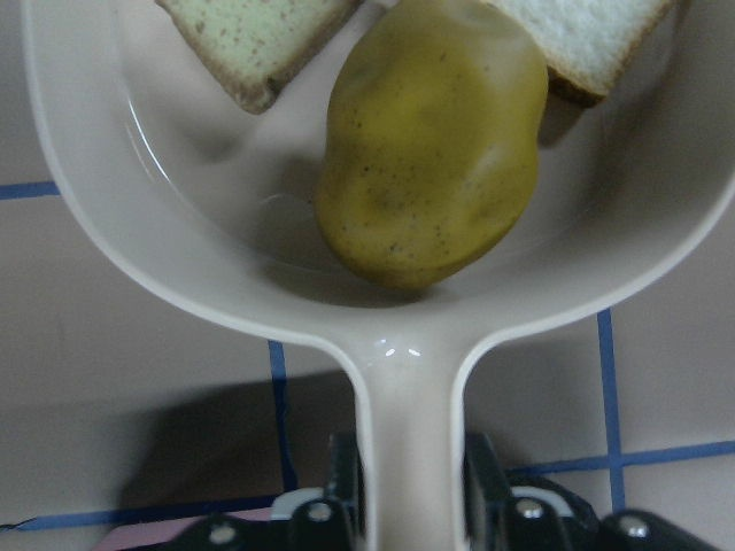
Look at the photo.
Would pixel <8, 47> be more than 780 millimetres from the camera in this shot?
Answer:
no
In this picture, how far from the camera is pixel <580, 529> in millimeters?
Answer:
112 millimetres, roughly.
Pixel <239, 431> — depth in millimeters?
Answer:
Roughly 385 millimetres from the viewpoint.
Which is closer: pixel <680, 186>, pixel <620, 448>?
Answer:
Pixel <680, 186> is nearer the lens.
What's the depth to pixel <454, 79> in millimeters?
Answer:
Its depth is about 162 millimetres.
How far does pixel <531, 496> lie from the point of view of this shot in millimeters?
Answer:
I'd estimate 125 millimetres.
